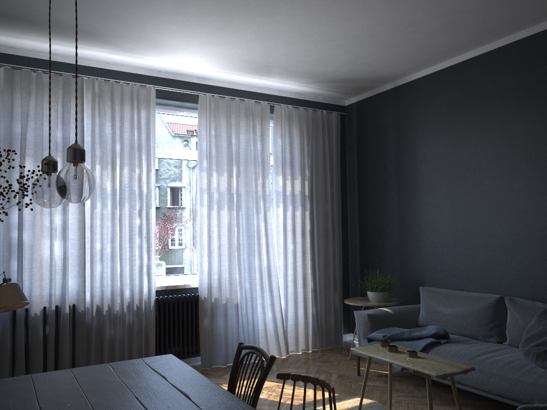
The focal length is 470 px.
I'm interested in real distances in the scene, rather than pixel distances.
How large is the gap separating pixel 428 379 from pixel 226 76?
3.58 meters

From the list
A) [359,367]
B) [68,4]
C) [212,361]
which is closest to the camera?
[68,4]

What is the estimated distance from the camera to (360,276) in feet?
18.9

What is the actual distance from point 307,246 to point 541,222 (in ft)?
7.77

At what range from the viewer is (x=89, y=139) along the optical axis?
14.0 ft

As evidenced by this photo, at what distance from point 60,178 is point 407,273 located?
4.34m

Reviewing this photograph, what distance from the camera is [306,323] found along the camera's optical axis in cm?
533

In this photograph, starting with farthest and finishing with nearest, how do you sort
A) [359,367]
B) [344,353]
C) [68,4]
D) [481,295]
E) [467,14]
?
[344,353] > [359,367] > [481,295] > [467,14] > [68,4]

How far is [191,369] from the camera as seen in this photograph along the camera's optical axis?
2129mm

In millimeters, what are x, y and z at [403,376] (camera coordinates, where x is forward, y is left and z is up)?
(4364, -1198, -1508)

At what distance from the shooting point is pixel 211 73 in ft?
16.0

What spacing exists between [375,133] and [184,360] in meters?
3.30

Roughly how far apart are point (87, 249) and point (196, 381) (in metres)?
2.66

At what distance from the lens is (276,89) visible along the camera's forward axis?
17.9ft

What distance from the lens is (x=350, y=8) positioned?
3.53 metres

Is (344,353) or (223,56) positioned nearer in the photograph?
(223,56)

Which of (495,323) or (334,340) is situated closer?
(495,323)

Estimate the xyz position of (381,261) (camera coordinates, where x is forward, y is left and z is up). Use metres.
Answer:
(5.45, -1.24, -0.57)

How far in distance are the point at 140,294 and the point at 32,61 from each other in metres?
2.32

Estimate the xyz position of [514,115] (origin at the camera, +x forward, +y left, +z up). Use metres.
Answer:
(4.06, -2.07, 0.84)

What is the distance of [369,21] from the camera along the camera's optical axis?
3756mm

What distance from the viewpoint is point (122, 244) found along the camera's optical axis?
4.34m

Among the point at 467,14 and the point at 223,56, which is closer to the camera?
the point at 467,14
